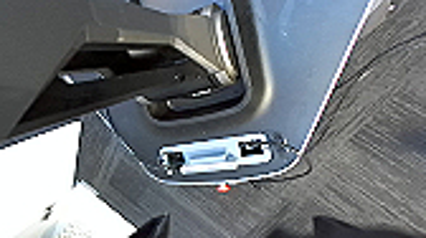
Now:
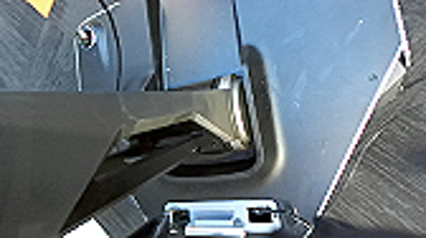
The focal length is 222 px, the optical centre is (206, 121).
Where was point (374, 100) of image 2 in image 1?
[361, 21]
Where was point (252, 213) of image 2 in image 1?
[243, 148]
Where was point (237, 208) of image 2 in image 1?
[228, 145]
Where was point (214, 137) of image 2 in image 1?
[197, 67]
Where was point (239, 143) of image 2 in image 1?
[226, 76]
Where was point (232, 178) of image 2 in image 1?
[221, 115]
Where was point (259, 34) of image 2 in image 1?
out of view
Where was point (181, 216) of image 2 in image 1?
[176, 158]
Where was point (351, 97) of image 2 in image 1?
[339, 19]
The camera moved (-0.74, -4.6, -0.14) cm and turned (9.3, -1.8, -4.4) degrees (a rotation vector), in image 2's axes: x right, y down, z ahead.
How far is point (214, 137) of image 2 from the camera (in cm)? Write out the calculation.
In image 1: (197, 67)
Lens distortion: small
Corrected for the turn = (197, 67) rotated by (-9.3, 1.8, 4.4) degrees = (207, 104)
Disparity in y = 104 - 137 = -33 px
Pixels from centre = 104 - 121 = -17 px
Depth = (focal length * move down - pixels from centre * move ahead) / disparity = (222 * (-4.6) - (-17) * (-0.14)) / (-33) = (-1021.2 - 2.38) / (-33) = -1023.58 / (-33) = 31.0 cm
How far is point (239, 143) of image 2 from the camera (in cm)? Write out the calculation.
In image 1: (226, 76)
Lens distortion: small
Corrected for the turn = (226, 76) rotated by (-9.3, 1.8, 4.4) degrees = (235, 114)
Disparity in y = 114 - 143 = -29 px
Pixels from centre = 114 - 121 = -7 px
Depth = (focal length * move down - pixels from centre * move ahead) / disparity = (222 * (-4.6) - (-7) * (-0.14)) / (-29) = (-1021.2 - 0.98) / (-29) = -1022.18 / (-29) = 35.2 cm
